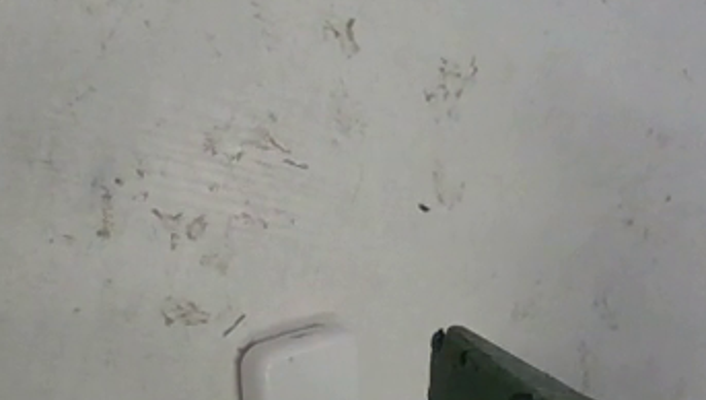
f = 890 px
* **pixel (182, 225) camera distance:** 32.8 centimetres
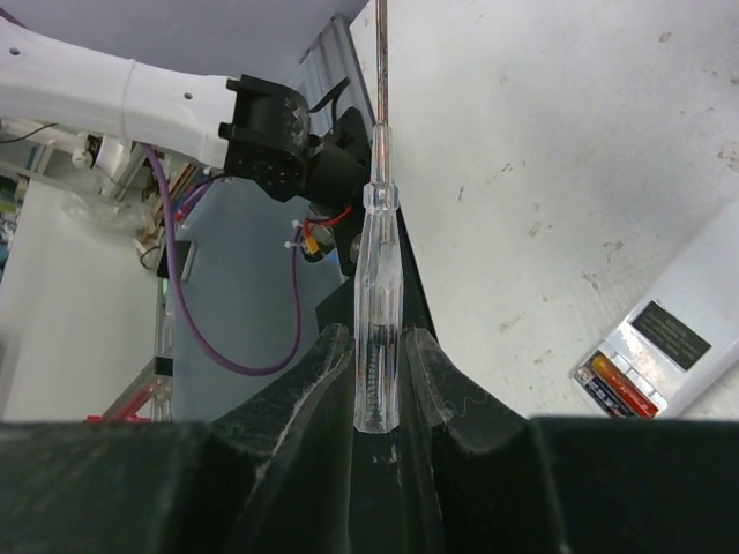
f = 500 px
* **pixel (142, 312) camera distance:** 267.6 centimetres
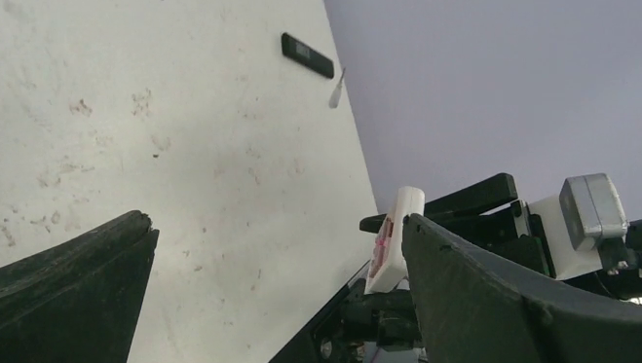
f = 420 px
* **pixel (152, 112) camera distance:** 44.7 centimetres
